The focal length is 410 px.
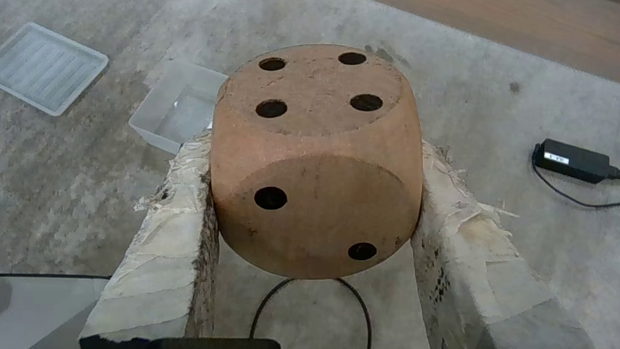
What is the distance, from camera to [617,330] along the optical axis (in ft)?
2.272

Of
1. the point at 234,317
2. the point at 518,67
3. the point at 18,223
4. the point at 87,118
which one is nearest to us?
the point at 234,317

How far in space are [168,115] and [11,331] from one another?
51.7 centimetres

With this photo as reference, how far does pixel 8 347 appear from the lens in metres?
0.411

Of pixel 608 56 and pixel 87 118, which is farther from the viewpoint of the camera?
pixel 608 56

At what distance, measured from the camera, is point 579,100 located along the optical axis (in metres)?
0.880

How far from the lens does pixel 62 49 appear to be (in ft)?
3.001

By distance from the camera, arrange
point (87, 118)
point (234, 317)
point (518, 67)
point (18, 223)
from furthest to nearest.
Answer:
1. point (518, 67)
2. point (87, 118)
3. point (18, 223)
4. point (234, 317)

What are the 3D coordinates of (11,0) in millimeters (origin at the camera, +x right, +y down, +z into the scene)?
(-788, -460, 996)

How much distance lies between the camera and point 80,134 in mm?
818

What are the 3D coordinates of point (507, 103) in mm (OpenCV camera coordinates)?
(407, -147, 870)

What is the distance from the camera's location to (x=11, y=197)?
2.469 feet

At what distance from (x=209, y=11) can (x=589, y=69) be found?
0.872 meters

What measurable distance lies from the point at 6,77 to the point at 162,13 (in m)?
0.391

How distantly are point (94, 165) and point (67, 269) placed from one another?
0.211 m

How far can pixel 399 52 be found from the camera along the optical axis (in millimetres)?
925

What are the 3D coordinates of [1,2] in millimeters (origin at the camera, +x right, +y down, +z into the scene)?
(-812, -454, 991)

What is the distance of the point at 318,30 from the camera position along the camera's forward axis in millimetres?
954

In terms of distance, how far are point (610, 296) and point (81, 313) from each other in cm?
80.7

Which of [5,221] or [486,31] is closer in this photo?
[5,221]

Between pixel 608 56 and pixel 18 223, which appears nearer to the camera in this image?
pixel 18 223

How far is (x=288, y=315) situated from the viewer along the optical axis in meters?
0.672

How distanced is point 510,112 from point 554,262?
308mm
